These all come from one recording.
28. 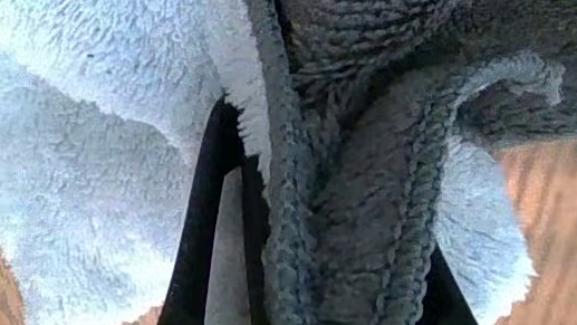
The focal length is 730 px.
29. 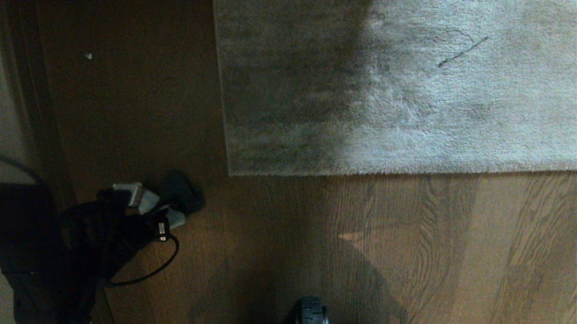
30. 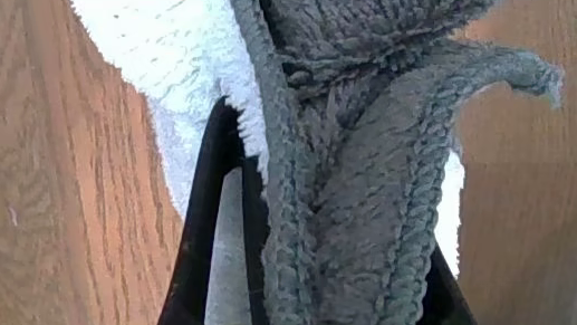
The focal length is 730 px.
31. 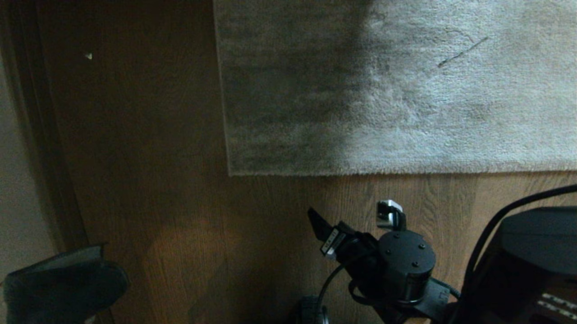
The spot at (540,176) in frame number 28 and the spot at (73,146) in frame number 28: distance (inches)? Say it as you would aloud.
four inches

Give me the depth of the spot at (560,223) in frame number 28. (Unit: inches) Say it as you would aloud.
seven inches

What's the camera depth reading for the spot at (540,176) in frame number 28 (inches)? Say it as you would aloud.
seven inches

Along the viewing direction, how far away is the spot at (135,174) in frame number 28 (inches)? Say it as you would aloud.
six inches

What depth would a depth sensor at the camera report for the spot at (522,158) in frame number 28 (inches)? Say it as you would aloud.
seven inches

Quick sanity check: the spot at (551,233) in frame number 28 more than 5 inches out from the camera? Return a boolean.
true

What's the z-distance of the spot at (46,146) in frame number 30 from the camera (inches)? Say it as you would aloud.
nineteen inches

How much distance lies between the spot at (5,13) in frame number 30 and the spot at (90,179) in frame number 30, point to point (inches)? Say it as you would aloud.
five inches

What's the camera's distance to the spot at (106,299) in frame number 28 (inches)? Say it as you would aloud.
seven inches

